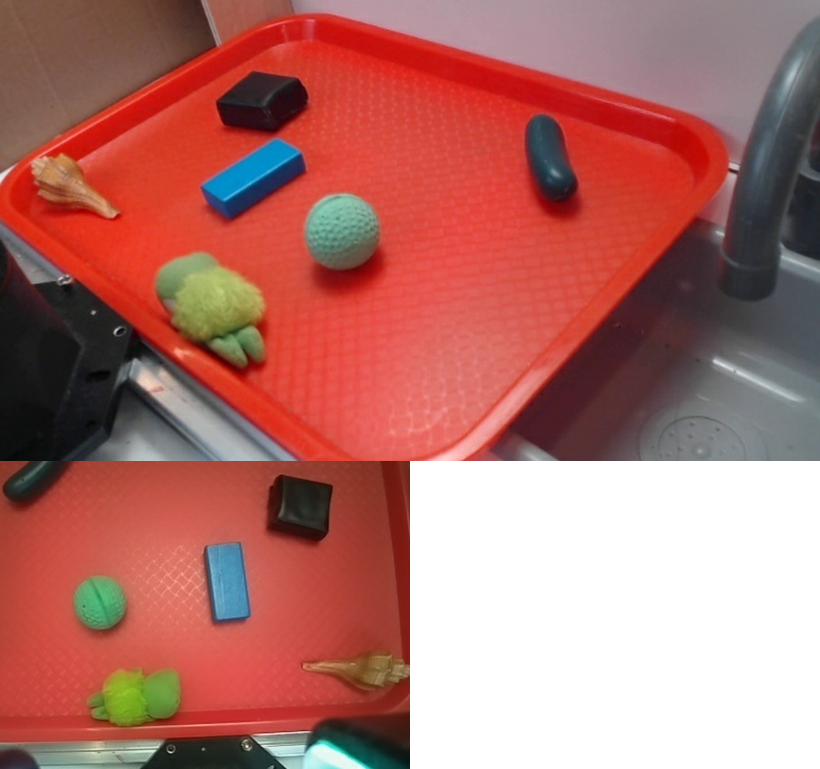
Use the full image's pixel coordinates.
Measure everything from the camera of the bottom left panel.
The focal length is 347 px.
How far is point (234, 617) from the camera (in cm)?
28.1
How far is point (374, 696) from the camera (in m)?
0.29
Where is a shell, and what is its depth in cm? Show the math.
Location: (365, 672)
Endpoints: (356, 656), (361, 689)
Apparent size = √((361 − 356)² + (689 − 656)²) = 33 px
Actual size ≈ 2.7 cm
Distance from the camera = focal length × actual size / apparent size = 347 × 2.7 / 33 = 28.4 cm
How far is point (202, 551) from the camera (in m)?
0.29
